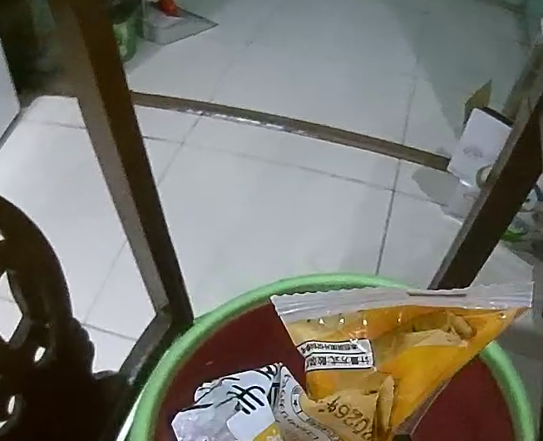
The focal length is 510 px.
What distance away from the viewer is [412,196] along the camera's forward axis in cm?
130.4

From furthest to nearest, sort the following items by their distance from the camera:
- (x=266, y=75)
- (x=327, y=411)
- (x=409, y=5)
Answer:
1. (x=409, y=5)
2. (x=266, y=75)
3. (x=327, y=411)

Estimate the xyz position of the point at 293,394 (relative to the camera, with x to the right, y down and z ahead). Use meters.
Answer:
(0.004, 0.036, 0.101)

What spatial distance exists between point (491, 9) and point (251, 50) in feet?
4.154

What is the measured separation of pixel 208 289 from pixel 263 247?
0.547 feet

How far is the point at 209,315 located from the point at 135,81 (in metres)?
1.437

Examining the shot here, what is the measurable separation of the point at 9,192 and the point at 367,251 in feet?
3.196

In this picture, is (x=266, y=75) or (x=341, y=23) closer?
(x=266, y=75)

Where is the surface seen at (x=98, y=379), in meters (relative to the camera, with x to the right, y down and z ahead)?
(-0.155, 0.133, 0.414)

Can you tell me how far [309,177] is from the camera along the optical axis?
1.328m

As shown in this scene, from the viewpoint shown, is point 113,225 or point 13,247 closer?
point 13,247

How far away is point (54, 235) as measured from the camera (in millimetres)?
1200

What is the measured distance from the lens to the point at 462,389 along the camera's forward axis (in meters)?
0.303

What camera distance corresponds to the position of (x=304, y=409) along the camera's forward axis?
98 millimetres

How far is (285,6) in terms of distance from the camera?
1969 millimetres

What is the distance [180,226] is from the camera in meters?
1.212

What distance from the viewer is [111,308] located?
1.081 metres

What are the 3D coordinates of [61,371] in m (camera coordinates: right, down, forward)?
(-0.165, 0.109, 0.357)

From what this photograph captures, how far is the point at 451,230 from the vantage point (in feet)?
4.076

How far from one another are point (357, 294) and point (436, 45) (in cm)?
197.3

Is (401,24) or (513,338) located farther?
(401,24)

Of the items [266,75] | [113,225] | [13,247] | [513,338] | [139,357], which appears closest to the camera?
[13,247]

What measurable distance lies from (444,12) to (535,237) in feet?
4.338
